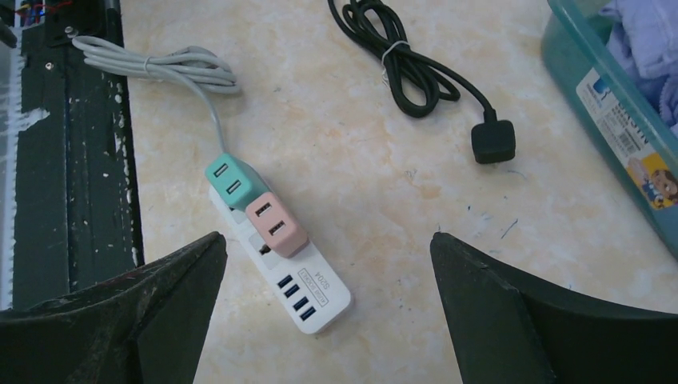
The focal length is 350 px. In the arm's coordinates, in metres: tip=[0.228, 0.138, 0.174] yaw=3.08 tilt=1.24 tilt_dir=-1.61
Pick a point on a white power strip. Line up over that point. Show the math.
White power strip: pixel (318, 284)
Spot straight below the gripper: (341, 281)
Error right in the picture ~ -0.018 m
Error up in the picture ~ -0.002 m
Picture right, in the arm's axes = (cos(yaw), sin(yaw)) = (cos(3.08), sin(3.08)) = (-0.998, 0.062)
Picture up, in the arm's axes = (-sin(yaw), cos(yaw)) = (-0.062, -0.998)
Move = error right * picture right + error up * picture up = -0.018 * (-0.998, 0.062) + (-0.002) * (-0.062, -0.998) = (0.018, 0.001) m
Target = tip + move = (0.228, 0.138) + (0.018, 0.001) = (0.246, 0.139) m
Distance to move = sqrt(0.018**2 + 0.001**2) = 0.018 m
Lined up to begin with (within 0.02 m)? 0.018 < 0.02, so yes
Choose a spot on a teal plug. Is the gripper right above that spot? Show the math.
Teal plug: pixel (238, 184)
Spot straight below the gripper: (341, 281)
Error right in the picture ~ -0.075 m
Error up in the picture ~ 0.065 m
Picture right, in the arm's axes = (cos(yaw), sin(yaw)) = (cos(3.08), sin(3.08)) = (-0.998, 0.062)
Picture up, in the arm's axes = (-sin(yaw), cos(yaw)) = (-0.062, -0.998)
Move = error right * picture right + error up * picture up = -0.075 * (-0.998, 0.062) + 0.065 * (-0.062, -0.998) = (0.071, -0.070) m
Target = tip + move = (0.228, 0.138) + (0.071, -0.070) = (0.299, 0.068) m
Distance to move = sqrt(0.071**2 + (-0.070)**2) = 0.100 m
Lined up (within 0.02 m)? 0.100 >= 0.02, so no
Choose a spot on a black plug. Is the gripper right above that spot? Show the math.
Black plug: pixel (492, 134)
Spot straight below the gripper: (341, 281)
Error right in the picture ~ 0.133 m
Error up in the picture ~ 0.124 m
Picture right, in the arm's axes = (cos(yaw), sin(yaw)) = (cos(3.08), sin(3.08)) = (-0.998, 0.062)
Picture up, in the arm's axes = (-sin(yaw), cos(yaw)) = (-0.062, -0.998)
Move = error right * picture right + error up * picture up = 0.133 * (-0.998, 0.062) + 0.124 * (-0.062, -0.998) = (-0.140, -0.116) m
Target = tip + move = (0.228, 0.138) + (-0.140, -0.116) = (0.088, 0.022) m
Distance to move = sqrt((-0.140)**2 + (-0.116)**2) = 0.182 m
Lined up (within 0.02 m)? 0.182 >= 0.02, so no
